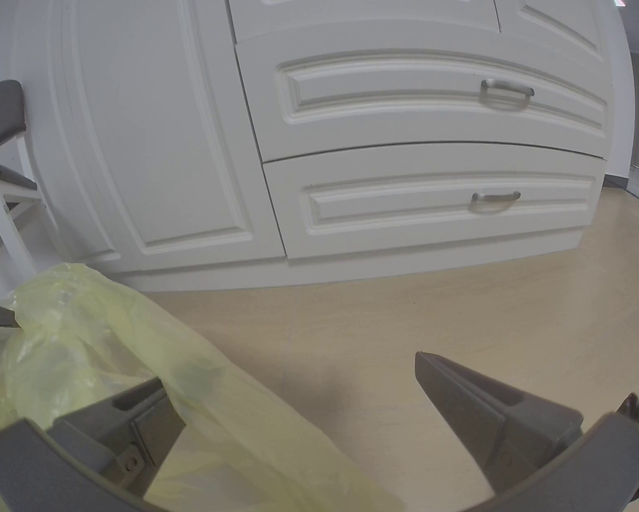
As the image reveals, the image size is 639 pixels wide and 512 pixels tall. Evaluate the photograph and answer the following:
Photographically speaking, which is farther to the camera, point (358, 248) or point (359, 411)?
point (358, 248)

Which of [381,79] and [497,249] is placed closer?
[381,79]

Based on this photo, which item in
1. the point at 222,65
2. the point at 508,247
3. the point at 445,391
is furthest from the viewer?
the point at 508,247

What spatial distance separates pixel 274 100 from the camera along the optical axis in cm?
24.9

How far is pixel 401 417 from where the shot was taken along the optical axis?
220 millimetres

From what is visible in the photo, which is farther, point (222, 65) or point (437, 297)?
point (437, 297)

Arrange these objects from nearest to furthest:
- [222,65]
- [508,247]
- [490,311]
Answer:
[222,65] < [490,311] < [508,247]

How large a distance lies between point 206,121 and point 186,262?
301 mm

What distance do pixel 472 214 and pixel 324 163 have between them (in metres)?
0.280

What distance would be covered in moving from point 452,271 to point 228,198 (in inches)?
18.42

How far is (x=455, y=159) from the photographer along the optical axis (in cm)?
28.4

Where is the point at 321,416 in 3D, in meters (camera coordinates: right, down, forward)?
(0.004, 0.208, 0.238)

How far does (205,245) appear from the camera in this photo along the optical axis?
397mm

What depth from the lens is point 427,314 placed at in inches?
13.61

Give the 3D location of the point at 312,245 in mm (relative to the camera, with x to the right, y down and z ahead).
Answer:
(-12, -19, 389)

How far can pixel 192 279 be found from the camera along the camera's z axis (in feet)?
1.530

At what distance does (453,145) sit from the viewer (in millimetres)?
271

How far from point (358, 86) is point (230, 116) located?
0.187 m

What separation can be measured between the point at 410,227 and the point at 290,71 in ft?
1.013

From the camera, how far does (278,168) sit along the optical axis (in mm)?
308

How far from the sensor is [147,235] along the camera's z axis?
1.269 feet

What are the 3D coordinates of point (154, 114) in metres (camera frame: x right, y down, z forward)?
(-0.269, -0.232, 0.248)

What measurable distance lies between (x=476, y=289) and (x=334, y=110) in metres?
0.409
